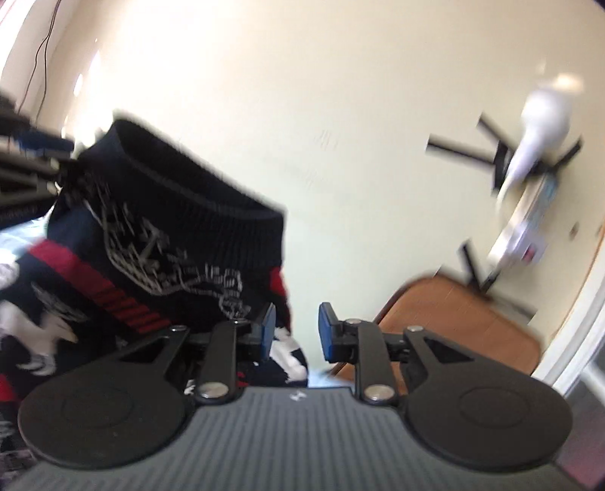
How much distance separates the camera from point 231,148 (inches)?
14.0 in.
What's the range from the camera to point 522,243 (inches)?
10.0 in.
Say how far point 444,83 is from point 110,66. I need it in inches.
21.2 in.
